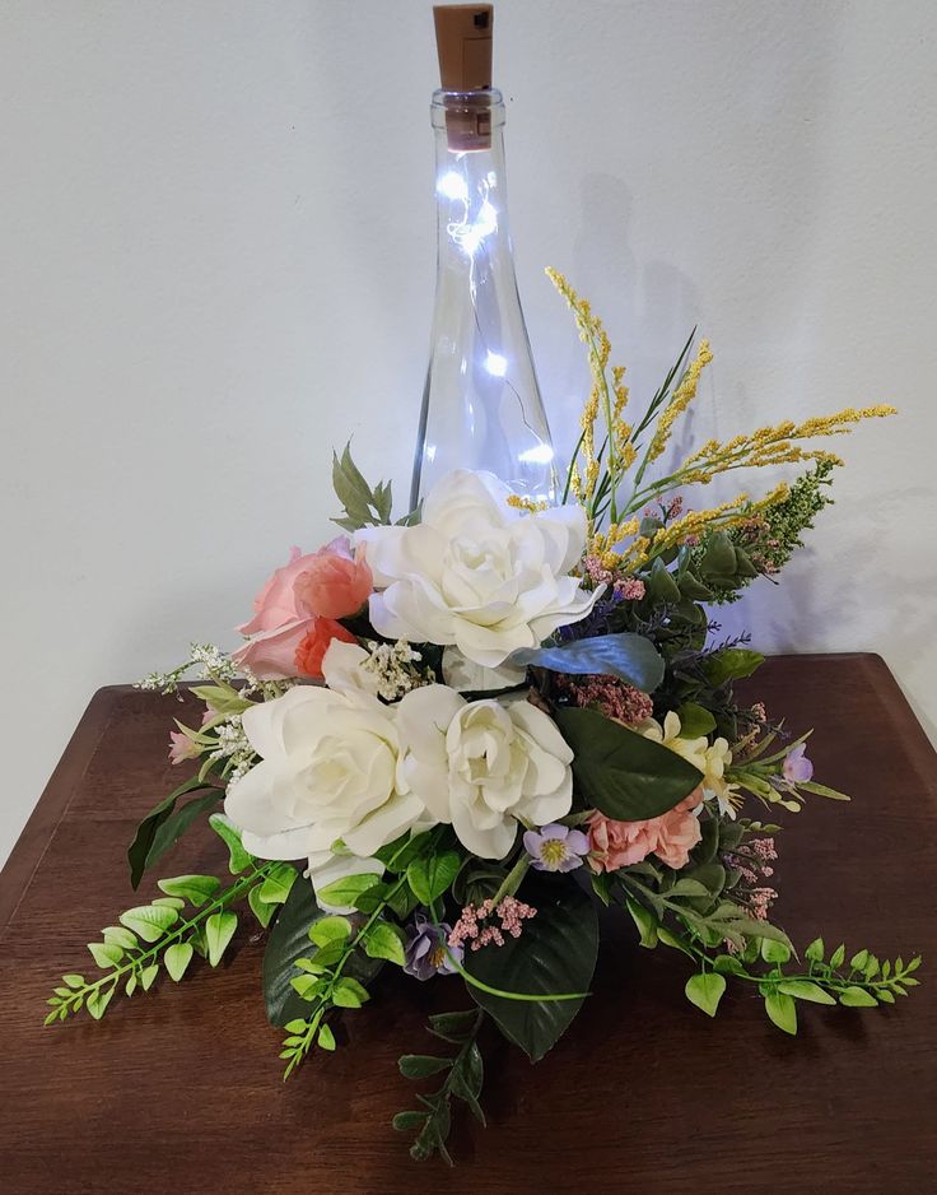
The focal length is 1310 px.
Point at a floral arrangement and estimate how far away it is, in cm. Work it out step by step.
Position in the image: (498, 752)
Edge pixels: (46, 1019), (886, 414)
Apparent size = √((886 − 46)² + (1019 − 414)²) = 1035 px
Physical size ≈ 38.9 cm
Depth = focal length × physical size ÷ apparent size = 1310 × 38.9 ÷ 1035 = 49.2 cm
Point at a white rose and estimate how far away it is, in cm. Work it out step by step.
Position in the image: (478, 571)
Edge pixels: (373, 573), (574, 563)
Apparent size = √((574 − 373)² + (573 − 563)²) = 201 px
Physical size ≈ 7.2 cm
Depth = focal length × physical size ÷ apparent size = 1310 × 7.2 ÷ 201 = 46.9 cm
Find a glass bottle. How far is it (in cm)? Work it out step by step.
Position in the image: (480, 317)
Edge pixels: (465, 92), (495, 474)
Apparent size = √((495 − 465)² + (474 − 92)²) = 383 px
Physical size ≈ 18.0 cm
Depth = focal length × physical size ÷ apparent size = 1310 × 18.0 ÷ 383 = 61.6 cm
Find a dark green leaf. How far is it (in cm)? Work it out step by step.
Position in the image: (540, 965)
Edge pixels: (513, 1041), (570, 882)
Apparent size = √((570 − 513)² + (1041 − 882)²) = 169 px
Physical size ≈ 6.3 cm
Depth = focal length × physical size ÷ apparent size = 1310 × 6.3 ÷ 169 = 48.8 cm
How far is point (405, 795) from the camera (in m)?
0.469
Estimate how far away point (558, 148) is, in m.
0.613
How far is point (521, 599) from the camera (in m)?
0.464
